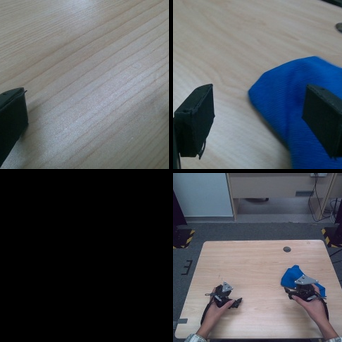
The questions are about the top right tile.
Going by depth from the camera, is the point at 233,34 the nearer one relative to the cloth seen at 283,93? No.
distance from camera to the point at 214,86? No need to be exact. 20 cm.
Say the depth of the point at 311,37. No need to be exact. 29 cm.
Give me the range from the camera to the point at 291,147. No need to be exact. 15 cm.
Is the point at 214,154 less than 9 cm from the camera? No.
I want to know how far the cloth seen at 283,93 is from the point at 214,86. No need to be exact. 9 cm.
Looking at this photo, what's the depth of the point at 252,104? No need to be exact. 19 cm.
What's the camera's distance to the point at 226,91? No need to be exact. 20 cm.
